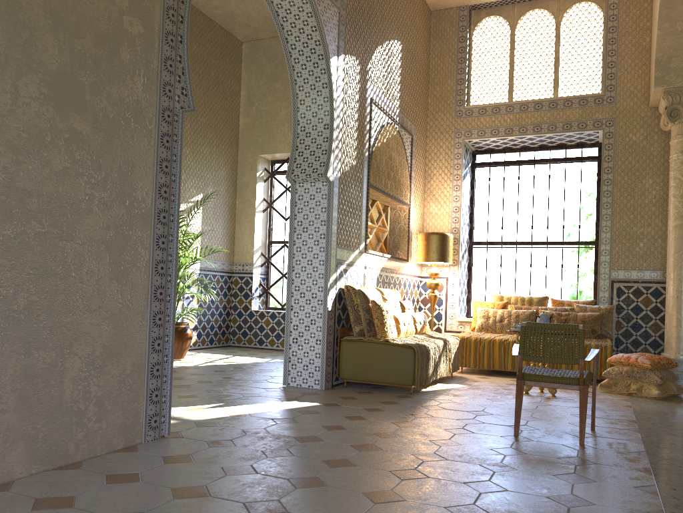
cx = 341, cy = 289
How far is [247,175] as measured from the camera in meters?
15.3

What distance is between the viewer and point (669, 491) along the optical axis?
14.8ft

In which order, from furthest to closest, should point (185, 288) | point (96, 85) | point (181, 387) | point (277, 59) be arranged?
point (277, 59) → point (185, 288) → point (181, 387) → point (96, 85)

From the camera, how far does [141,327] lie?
17.3 ft

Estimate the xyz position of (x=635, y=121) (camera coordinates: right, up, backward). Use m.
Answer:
(5.82, 3.33, -11.71)

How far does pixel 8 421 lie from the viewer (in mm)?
4115

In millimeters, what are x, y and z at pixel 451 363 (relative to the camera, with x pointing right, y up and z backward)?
(1957, -1313, -10472)

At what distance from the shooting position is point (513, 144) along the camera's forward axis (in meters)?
13.3

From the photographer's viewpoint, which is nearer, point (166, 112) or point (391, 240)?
point (166, 112)

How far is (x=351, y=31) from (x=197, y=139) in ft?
19.1

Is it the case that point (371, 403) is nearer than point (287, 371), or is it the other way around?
point (371, 403)

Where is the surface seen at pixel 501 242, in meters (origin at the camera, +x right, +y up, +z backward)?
(3.68, 1.09, -13.62)

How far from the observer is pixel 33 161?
4.24 metres

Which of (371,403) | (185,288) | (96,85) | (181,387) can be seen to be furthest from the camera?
(185,288)

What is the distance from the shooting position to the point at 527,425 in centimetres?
681

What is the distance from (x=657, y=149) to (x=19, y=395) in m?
11.7

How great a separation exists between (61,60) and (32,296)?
178cm

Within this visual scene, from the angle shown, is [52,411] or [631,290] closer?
[52,411]

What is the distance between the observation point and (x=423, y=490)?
4.31 m

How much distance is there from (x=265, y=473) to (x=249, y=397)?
3456 millimetres

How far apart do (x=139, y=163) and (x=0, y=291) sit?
1.71 m

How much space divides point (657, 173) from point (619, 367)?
4.32m

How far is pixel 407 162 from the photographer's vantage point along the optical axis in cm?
1216
